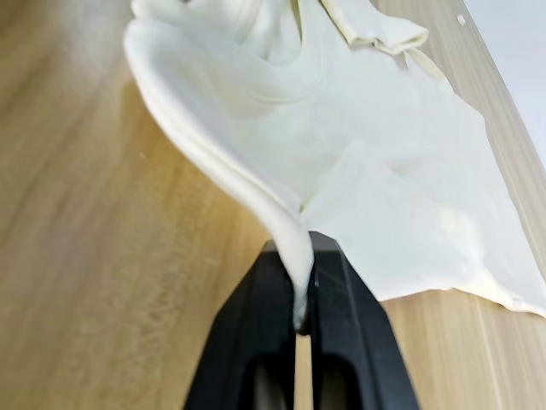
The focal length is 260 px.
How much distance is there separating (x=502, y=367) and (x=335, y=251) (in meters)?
0.27

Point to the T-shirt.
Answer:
[359,145]

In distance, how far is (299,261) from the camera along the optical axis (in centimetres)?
6.8

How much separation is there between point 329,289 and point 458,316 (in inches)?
8.63

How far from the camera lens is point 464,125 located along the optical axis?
0.34m

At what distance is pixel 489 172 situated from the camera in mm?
337

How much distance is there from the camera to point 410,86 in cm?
29.9

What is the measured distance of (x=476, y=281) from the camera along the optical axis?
9.11 inches

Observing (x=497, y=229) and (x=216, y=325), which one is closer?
(x=216, y=325)

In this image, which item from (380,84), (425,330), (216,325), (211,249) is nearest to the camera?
(216,325)

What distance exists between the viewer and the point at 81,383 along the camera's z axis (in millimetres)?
95

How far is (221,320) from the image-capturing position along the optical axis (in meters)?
0.06

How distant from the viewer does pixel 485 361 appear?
0.716 feet

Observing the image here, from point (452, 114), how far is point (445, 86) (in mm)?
49

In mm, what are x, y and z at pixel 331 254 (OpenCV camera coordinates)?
(14, 10, 71)

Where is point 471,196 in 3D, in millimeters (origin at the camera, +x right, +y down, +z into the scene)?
(207, -25, 278)

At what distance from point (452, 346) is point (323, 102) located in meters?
0.22

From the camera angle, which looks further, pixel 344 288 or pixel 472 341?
pixel 472 341
